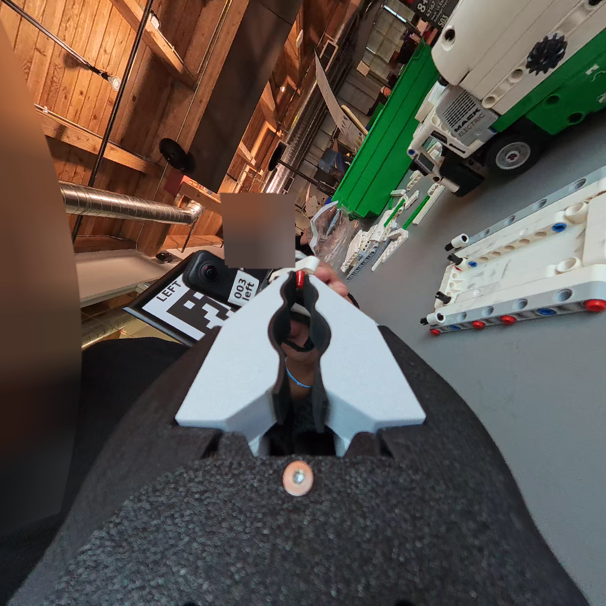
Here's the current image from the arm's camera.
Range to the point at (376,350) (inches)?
3.3 inches or so.
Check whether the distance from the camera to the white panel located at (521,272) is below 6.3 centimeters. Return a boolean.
false
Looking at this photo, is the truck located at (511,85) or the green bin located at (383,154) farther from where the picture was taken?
It would be the green bin.
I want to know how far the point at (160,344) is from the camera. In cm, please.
Roughly 38.6 centimeters.
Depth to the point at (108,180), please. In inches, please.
That's 125.5 inches.
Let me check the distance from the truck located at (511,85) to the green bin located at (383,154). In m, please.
About 0.393 meters apart.
